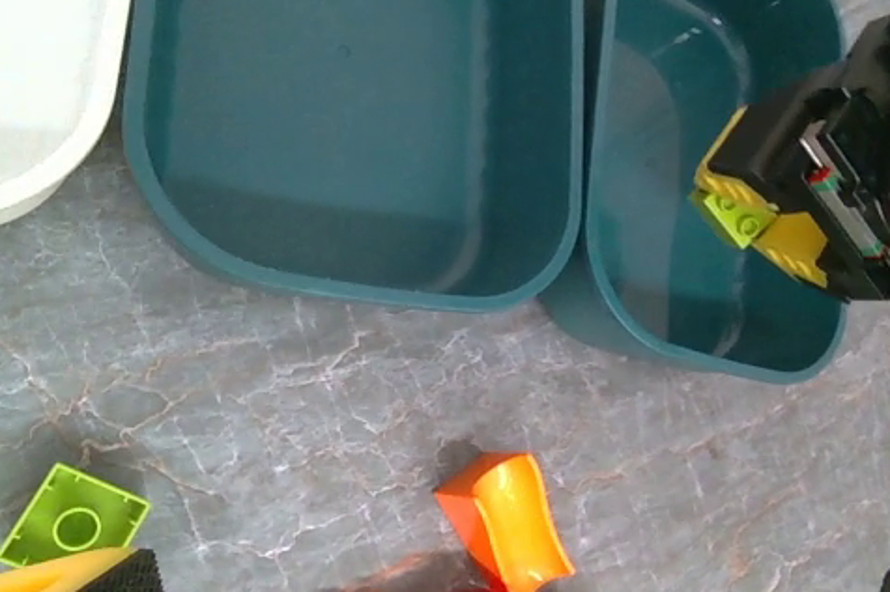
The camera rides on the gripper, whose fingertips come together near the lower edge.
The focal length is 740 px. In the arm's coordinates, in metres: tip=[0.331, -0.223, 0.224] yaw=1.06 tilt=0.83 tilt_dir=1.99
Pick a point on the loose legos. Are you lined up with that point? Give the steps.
Loose legos: pixel (498, 518)
Where the gripper would land, going straight down: (211, 499)
Error right in the picture: about 0.106 m
Error up in the picture: about -0.009 m
Picture right, in the arm's axes = (cos(yaw), sin(yaw)) = (cos(1.06), sin(1.06)) = (0.489, 0.872)
Picture up, in the arm's axes = (-sin(yaw), cos(yaw)) = (-0.872, 0.489)
Move = error right * picture right + error up * picture up = 0.106 * (0.489, 0.872) + (-0.009) * (-0.872, 0.489) = (0.060, 0.088) m
New position = tip + move = (0.331, -0.223) + (0.060, 0.088) = (0.391, -0.135) m
Length of the move = sqrt(0.060^2 + 0.088^2) = 0.107 m
Lined up (within 0.02 m)? 0.107 >= 0.02, so no
